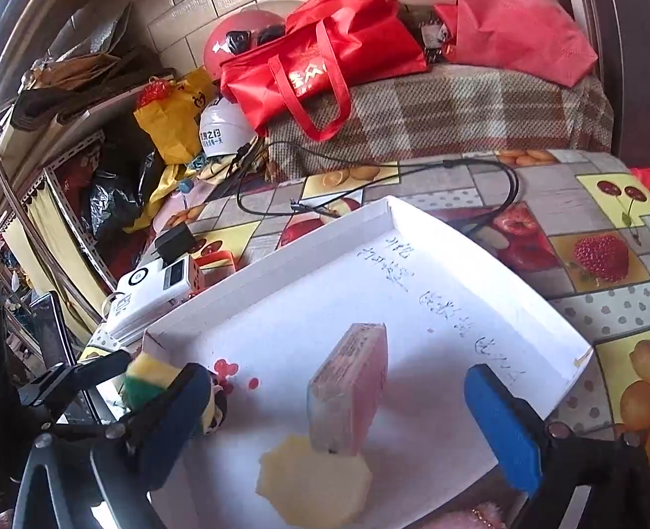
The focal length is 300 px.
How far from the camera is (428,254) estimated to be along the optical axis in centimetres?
28.2

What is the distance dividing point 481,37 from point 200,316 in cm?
61.0

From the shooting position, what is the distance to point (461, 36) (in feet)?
1.34

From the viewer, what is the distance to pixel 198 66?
800mm

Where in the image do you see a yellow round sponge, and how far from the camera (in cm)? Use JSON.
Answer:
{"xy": [314, 484], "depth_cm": 14.4}

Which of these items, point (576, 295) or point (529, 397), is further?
point (576, 295)

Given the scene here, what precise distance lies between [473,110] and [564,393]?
516 millimetres

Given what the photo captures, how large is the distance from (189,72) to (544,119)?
98.1 centimetres

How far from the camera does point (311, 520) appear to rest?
0.13 meters

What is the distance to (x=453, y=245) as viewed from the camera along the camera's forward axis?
24.5cm

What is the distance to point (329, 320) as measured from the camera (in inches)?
10.46

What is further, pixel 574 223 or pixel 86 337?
pixel 86 337

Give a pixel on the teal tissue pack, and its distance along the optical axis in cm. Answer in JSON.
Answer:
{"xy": [348, 395], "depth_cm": 13.8}

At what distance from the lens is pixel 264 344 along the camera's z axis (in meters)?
0.27

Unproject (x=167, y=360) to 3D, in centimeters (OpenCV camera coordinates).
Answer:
(-17.0, 10.1, 28.5)

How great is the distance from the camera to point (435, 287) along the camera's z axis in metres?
0.25

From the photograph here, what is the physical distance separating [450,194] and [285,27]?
52.9cm

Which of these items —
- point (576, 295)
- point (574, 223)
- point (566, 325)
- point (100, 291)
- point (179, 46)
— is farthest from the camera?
point (100, 291)

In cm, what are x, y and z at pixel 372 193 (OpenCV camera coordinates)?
(6.8, -10.1, 42.5)
